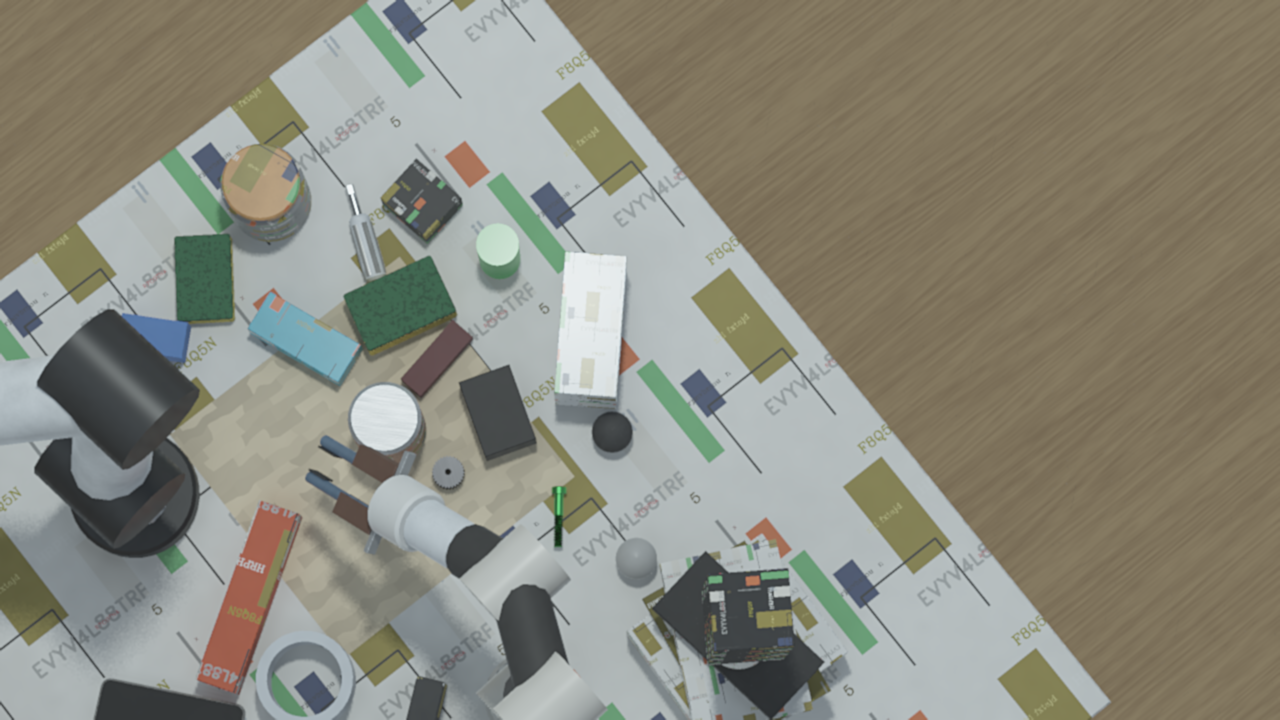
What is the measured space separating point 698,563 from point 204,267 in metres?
0.60

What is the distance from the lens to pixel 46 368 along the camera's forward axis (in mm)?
3043

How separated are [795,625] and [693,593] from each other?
0.408 feet

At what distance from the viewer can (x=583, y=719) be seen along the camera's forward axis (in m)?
3.08

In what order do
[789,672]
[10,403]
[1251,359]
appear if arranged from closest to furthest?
[10,403] → [789,672] → [1251,359]

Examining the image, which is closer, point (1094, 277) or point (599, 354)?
point (599, 354)

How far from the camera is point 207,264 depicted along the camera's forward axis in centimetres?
353.6

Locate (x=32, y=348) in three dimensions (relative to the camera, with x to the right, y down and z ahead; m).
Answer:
(-0.630, -0.012, 3.545)

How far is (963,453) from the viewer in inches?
175.57

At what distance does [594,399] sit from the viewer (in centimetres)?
348.2

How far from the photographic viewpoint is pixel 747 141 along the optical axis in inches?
177.85

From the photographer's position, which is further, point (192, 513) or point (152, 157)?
point (152, 157)

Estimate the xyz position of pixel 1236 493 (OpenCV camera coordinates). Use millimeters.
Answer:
(777, 174, 4456)

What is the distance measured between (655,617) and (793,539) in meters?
0.18

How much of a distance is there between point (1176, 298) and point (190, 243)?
4.954ft

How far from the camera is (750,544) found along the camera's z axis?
11.242ft

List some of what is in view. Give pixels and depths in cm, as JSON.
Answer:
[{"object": "block", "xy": [437, 358], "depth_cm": 352.8}]

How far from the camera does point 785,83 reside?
453.0 centimetres
